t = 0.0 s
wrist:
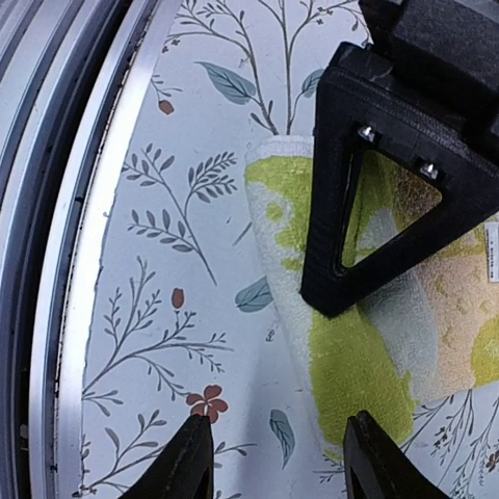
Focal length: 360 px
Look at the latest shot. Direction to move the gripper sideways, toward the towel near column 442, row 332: right.
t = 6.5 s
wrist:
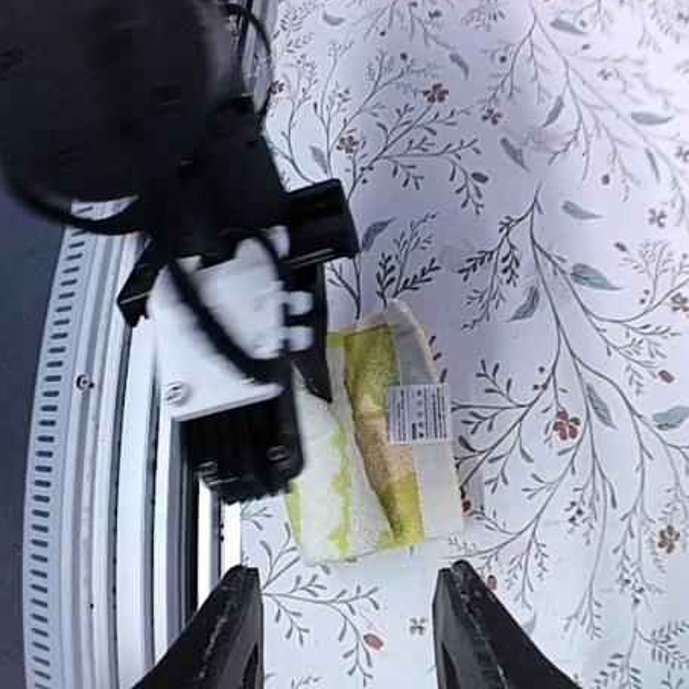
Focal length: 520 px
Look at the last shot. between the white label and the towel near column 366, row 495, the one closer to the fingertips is the towel.
